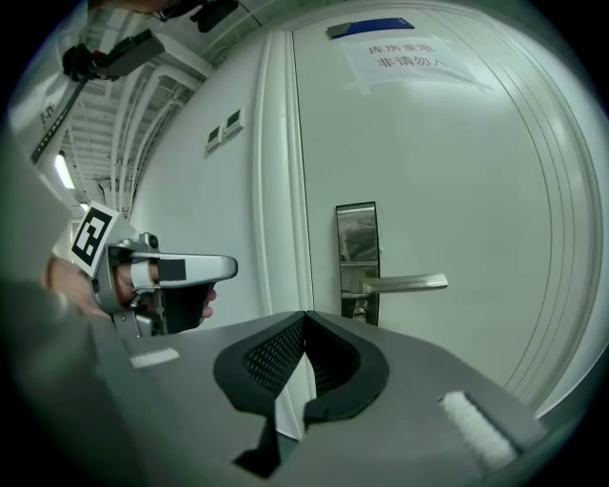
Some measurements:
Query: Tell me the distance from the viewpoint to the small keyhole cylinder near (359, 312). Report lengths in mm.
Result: about 235 millimeters
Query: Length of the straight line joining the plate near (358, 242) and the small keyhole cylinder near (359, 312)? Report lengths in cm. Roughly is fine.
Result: about 13 centimeters
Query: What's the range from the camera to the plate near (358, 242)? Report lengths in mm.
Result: about 231 millimeters
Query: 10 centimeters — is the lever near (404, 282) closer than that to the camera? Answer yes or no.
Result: no
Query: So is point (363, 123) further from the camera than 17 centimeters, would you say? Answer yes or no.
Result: yes
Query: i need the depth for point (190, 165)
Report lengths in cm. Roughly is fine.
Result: about 49 centimeters
